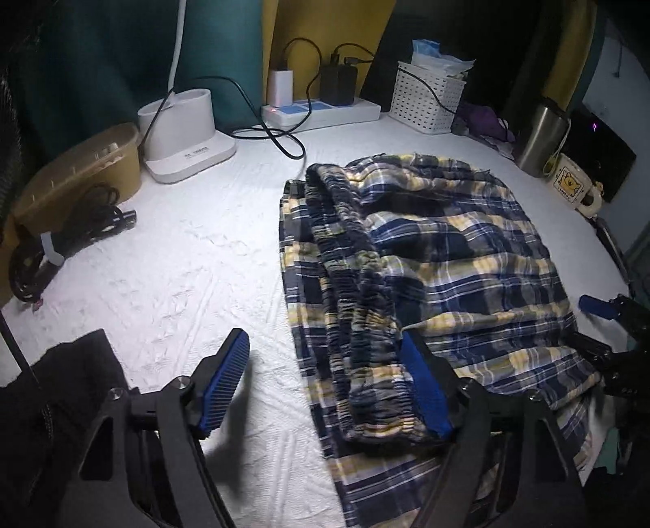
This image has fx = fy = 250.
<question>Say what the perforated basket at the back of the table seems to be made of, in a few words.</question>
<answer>Most likely plastic.</answer>
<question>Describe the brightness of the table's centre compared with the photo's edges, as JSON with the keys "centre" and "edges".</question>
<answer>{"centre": "brighter", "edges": "darker"}</answer>
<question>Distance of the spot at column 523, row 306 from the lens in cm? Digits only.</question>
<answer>13.0</answer>
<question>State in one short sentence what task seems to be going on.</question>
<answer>Grippers seem to be folding or handling a piece of clothing on a table.</answer>
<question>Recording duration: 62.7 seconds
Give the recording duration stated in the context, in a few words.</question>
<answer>62.7 seconds</answer>
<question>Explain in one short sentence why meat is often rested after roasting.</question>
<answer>Resting helps the meat keep more of its juices when it is cut.</answer>
